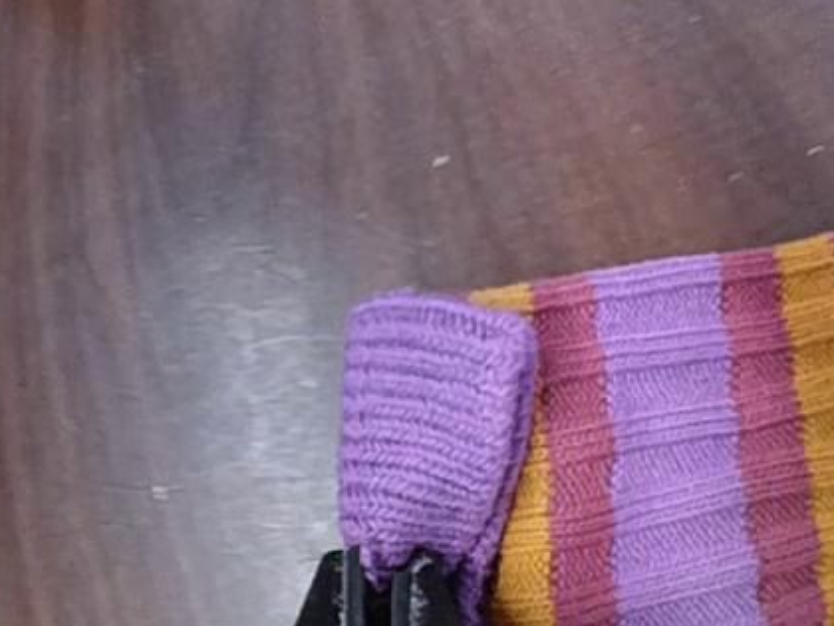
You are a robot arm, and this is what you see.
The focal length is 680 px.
Across and up/down, how far is the sock at x=753, y=501 from where the TCP is pointing? Answer in a sentence. Aligning the claw with the sock at x=753, y=501 in the gripper's frame takes 54 mm to the right and 17 mm up.
